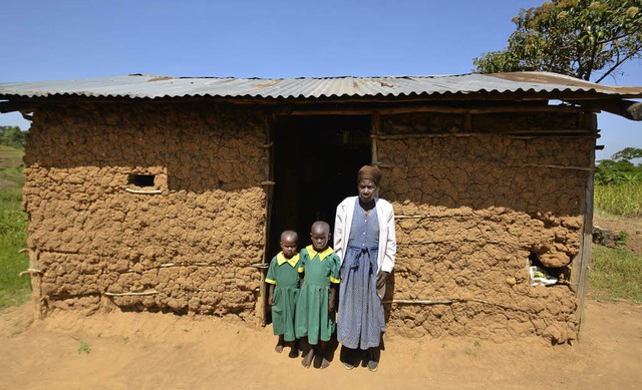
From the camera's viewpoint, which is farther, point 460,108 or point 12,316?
point 12,316

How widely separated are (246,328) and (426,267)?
2.12 m

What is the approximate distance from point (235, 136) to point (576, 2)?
9158mm

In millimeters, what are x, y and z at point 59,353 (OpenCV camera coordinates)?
(-2738, 1661, 3695)

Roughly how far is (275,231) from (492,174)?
2.99 metres

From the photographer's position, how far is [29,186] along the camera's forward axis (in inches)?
153

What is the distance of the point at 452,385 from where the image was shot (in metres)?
3.30

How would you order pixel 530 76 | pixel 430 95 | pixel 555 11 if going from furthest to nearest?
pixel 555 11 → pixel 530 76 → pixel 430 95

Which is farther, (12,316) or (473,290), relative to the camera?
(12,316)

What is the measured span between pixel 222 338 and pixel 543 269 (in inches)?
141

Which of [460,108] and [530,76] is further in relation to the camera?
[530,76]

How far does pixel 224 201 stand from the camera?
12.6 feet

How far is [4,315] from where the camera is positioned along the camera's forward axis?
14.8 ft

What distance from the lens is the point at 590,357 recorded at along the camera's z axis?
365 centimetres

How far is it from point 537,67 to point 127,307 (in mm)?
10610

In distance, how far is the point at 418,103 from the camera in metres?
3.53

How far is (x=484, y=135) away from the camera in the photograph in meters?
3.57

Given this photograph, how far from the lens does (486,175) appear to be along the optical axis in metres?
3.60

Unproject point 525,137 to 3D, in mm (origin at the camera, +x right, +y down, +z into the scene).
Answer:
(2036, -570, 3518)

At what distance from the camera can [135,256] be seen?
3.94m

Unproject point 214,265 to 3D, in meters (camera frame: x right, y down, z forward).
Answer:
(-1.18, 0.78, 3.91)

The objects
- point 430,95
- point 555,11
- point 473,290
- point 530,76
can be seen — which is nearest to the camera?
point 430,95

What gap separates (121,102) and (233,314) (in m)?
2.59
